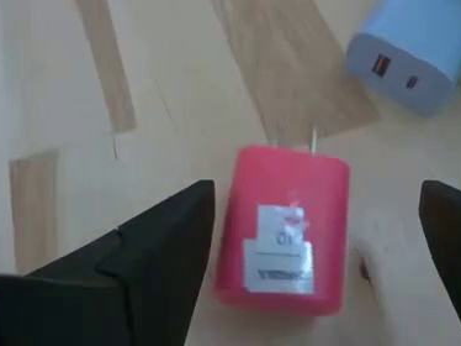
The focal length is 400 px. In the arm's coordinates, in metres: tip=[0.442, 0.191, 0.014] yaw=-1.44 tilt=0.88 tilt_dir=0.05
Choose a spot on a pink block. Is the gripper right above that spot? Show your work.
Pink block: at (282, 234)
Where the gripper would land: (320, 194)
Gap right in the picture ≈ -0.011 m
Gap up in the picture ≈ -0.012 m
Picture right, in the arm's axes = (cos(yaw), sin(yaw)) = (cos(-1.44), sin(-1.44)) = (0.130, -0.991)
Picture up, in the arm's axes = (-sin(yaw), cos(yaw)) = (0.991, 0.130)
Move = gap right × picture right + gap up × picture up = -0.011 × (0.130, -0.991) + (-0.012) × (0.991, 0.130) = (-0.013, 0.009) m
Target = tip + move = (0.442, 0.191) + (-0.013, 0.009) = (0.429, 0.200) m
Length of the move = √((-0.013)² + 0.009²) = 0.016 m
Lined up (within 0.02 m)? 0.016 < 0.02, so yes
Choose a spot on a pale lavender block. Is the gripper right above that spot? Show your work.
Pale lavender block: at (416, 38)
Where the gripper would land: (320, 194)
Gap right in the picture ≈ 0.039 m
Gap up in the picture ≈ 0.062 m
Picture right, in the arm's axes = (cos(yaw), sin(yaw)) = (cos(-1.44), sin(-1.44)) = (0.130, -0.991)
Picture up, in the arm's axes = (-sin(yaw), cos(yaw)) = (0.991, 0.130)
Move = gap right × picture right + gap up × picture up = 0.039 × (0.130, -0.991) + 0.062 × (0.991, 0.130) = (0.067, -0.031) m
Target = tip + move = (0.442, 0.191) + (0.067, -0.031) = (0.509, 0.160) m
Length of the move = √(0.067² + (-0.031)²) = 0.074 m
Lined up (within 0.02 m)? 0.074 ≥ 0.02, so no
